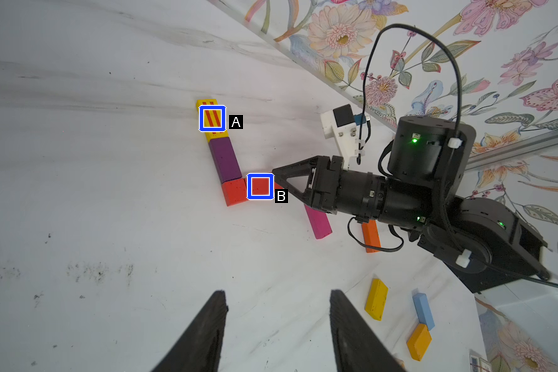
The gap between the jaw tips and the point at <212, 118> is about 0.266 metres.
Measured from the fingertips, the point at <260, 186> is 0.224 metres away.
